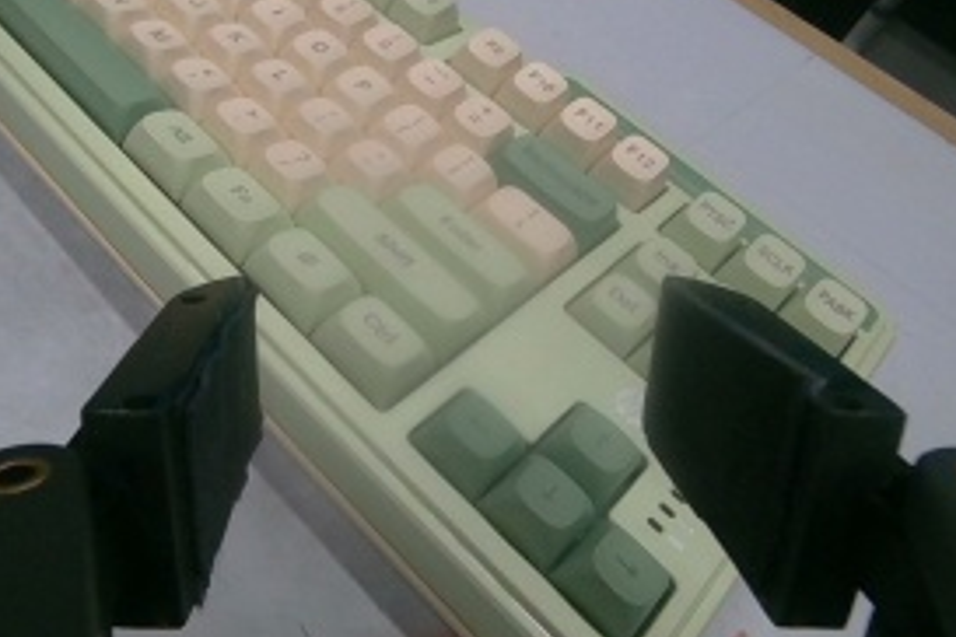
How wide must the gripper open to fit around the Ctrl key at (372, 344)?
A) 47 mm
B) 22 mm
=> B
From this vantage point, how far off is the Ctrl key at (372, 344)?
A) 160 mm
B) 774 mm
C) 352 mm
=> A
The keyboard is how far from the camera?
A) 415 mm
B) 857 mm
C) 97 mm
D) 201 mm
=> D
